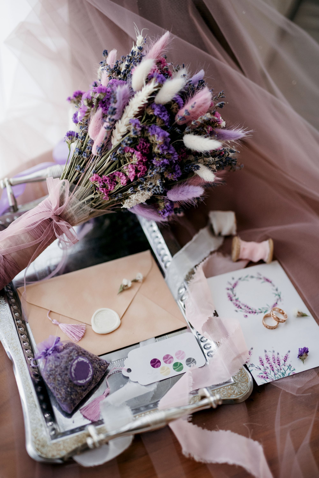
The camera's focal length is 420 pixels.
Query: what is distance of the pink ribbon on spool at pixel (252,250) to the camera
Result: Somewhere near 59.4 cm.
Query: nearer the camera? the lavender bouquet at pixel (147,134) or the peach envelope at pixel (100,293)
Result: Looks like the lavender bouquet.
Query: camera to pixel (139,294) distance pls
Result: Somewhere near 54.1 cm.
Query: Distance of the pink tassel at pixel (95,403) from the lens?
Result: 44.2 cm.
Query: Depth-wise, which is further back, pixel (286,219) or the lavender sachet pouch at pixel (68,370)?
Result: Pixel (286,219), it's more distant.
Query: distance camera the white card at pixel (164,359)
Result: Roughly 48.1 cm.
